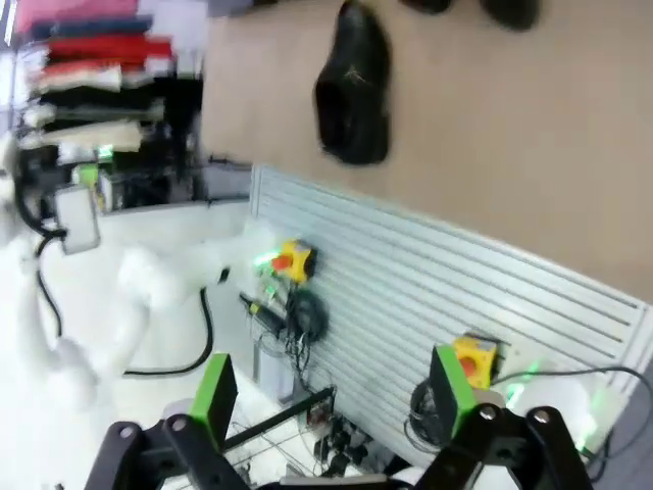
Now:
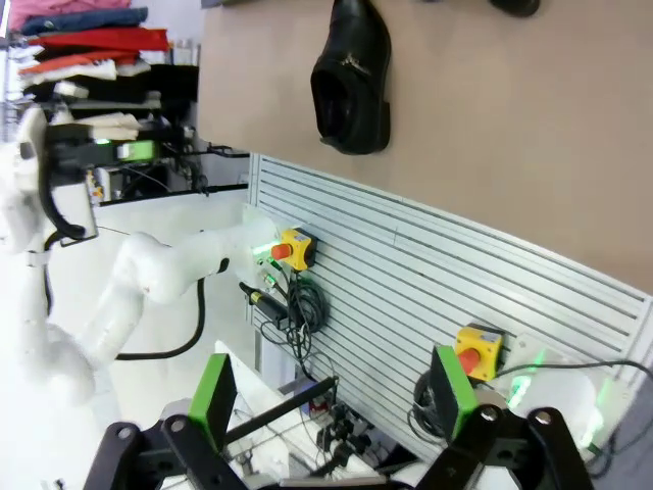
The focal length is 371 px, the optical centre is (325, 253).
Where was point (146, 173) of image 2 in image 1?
[147, 185]
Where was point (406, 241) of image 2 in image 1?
[404, 253]
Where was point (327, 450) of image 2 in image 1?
[324, 461]
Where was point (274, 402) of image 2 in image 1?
[272, 412]
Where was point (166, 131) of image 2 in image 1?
[169, 142]
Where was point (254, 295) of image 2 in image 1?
[254, 306]
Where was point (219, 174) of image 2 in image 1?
[221, 186]
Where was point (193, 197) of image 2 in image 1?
[195, 208]
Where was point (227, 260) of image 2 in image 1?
[227, 271]
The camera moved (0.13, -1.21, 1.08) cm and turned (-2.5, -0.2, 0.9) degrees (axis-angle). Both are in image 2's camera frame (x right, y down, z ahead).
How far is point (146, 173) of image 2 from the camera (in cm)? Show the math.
In image 1: (147, 185)
Lens distortion: too large to triangulate
Depth by eye ≈ 318.6 cm
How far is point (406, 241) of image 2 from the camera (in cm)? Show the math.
In image 1: (404, 253)
Lens distortion: small
Corrected for the turn = (404, 253) rotated by (2.5, 0.2, -0.9) degrees = (405, 236)
Shift in y = 236 - 241 = -5 px, too small to triangulate
Depth by eye ≈ 70.7 cm
